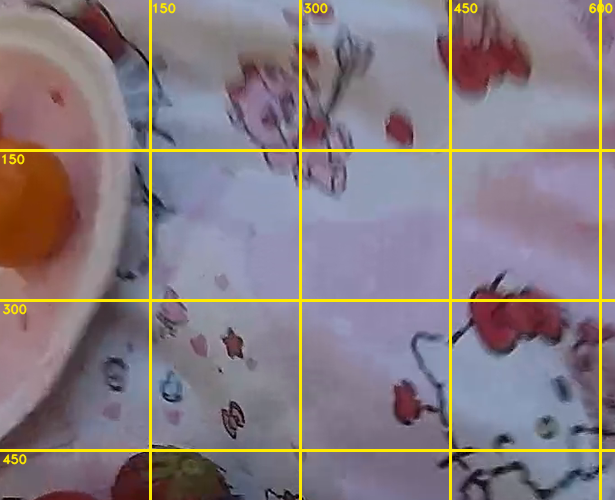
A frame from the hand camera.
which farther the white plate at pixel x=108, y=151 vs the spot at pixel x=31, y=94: The spot at pixel x=31, y=94.
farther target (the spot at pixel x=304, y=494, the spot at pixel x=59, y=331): The spot at pixel x=59, y=331.
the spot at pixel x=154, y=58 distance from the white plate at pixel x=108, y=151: 0.041 metres.
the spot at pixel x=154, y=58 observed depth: 0.177 metres.
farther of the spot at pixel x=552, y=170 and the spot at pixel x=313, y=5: The spot at pixel x=313, y=5.
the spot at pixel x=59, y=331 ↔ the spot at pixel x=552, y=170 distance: 0.142 metres.
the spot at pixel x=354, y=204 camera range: 0.153 metres.
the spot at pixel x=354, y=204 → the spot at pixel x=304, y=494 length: 0.076 metres.
